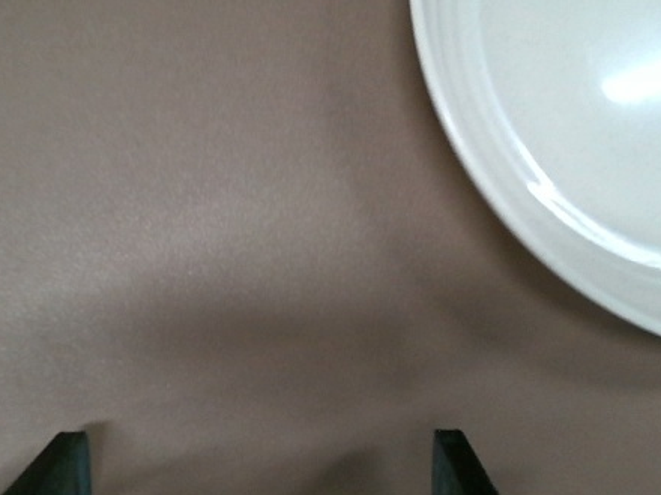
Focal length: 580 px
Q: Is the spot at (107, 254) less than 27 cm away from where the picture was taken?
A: yes
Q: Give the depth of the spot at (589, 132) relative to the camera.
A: Its depth is about 18.3 cm.
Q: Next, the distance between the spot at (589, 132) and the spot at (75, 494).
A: roughly 17.7 cm
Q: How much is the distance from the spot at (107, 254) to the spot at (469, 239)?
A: 10.5 cm
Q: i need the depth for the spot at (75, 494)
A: It's 14.0 cm away.
